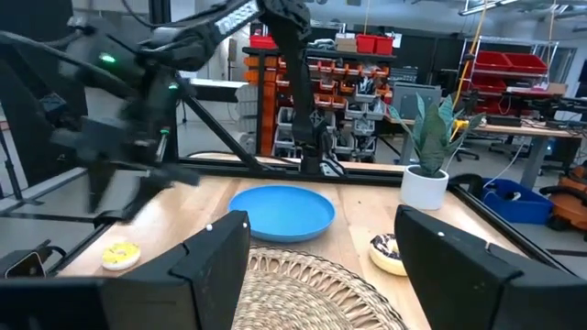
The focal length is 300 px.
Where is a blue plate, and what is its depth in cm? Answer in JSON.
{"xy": [292, 214], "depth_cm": 57.0}
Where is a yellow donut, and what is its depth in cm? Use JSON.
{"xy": [383, 251], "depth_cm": 44.0}
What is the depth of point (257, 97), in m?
2.462
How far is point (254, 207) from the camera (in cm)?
57.6
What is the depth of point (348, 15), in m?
4.050
